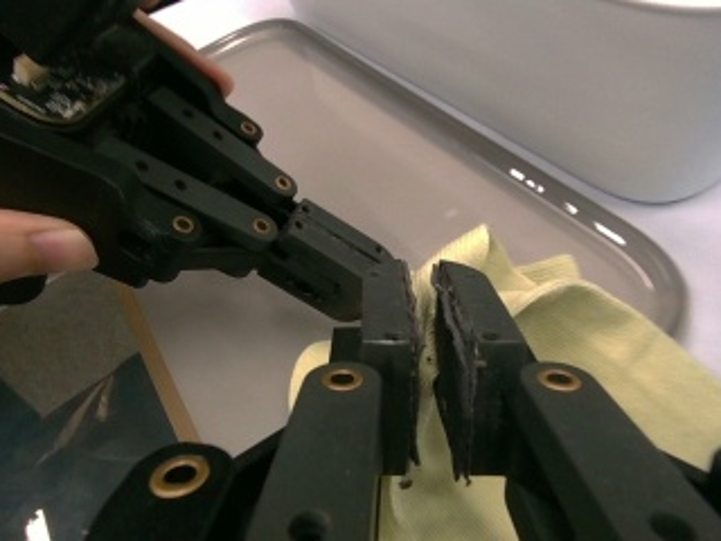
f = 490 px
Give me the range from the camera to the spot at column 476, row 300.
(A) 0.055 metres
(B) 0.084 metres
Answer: B
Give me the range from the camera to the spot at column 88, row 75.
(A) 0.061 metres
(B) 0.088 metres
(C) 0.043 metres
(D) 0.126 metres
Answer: D
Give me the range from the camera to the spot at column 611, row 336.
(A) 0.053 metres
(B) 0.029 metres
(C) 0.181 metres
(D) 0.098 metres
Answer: D
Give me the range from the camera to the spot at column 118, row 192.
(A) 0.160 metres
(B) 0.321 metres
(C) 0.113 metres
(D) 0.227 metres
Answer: C
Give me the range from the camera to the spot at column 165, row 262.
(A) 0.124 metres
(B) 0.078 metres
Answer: A
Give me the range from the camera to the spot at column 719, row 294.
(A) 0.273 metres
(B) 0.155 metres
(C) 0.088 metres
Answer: B
